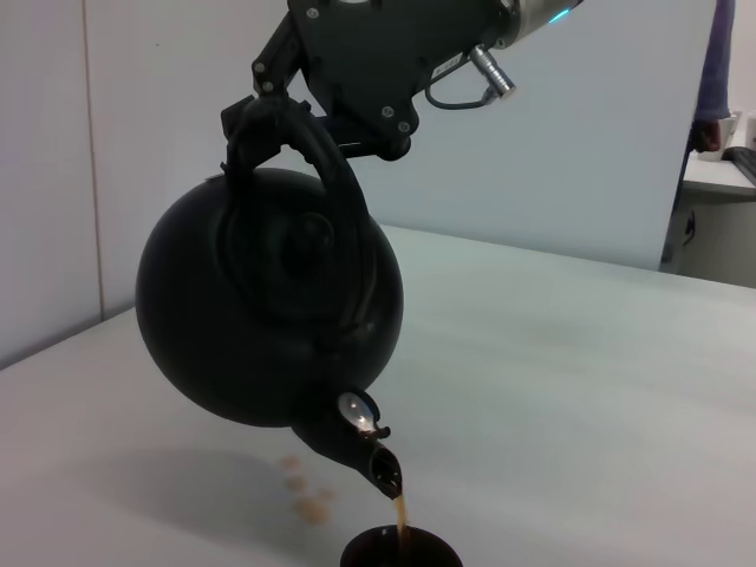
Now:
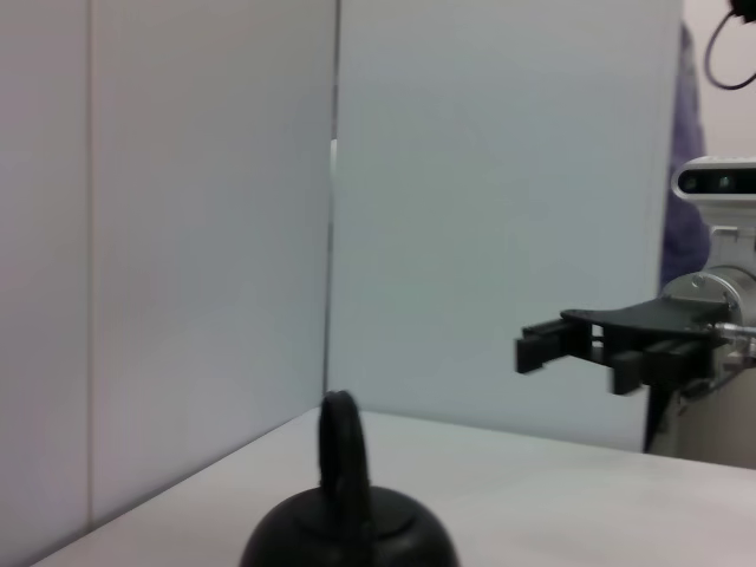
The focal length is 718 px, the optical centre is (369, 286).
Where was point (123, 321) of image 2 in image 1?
[124, 106]
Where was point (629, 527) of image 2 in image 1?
[640, 339]
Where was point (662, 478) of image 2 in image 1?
[674, 296]
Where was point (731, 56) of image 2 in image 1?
out of view
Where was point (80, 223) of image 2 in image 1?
out of view
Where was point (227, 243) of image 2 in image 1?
[233, 28]
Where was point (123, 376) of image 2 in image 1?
[127, 166]
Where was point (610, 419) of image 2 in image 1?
[626, 238]
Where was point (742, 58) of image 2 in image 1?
out of view
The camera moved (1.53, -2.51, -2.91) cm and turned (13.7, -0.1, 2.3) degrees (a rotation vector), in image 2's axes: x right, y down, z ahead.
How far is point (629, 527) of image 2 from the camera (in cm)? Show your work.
Same point in image 1: (640, 339)
Lens distortion: small
With the camera's turn undone = (640, 339) rotated by (-13.7, 0.1, -2.3) degrees = (660, 506)
Shift in x = 660 − 629 = 31 px
Pixels from centre = 660 − 369 = 291 px
Depth = (focal length × move right − pixels from centre × move ahead) / shift = (718 × 1.53 − 291 × (-2.91)) / 31 = (1098.54 − (-846.81)) / 31 = 1945.35 / 31 = 62.8 cm
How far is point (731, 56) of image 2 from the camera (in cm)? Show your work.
Same point in image 1: out of view, so can't triangulate
Estimated depth ≈ 200.8 cm
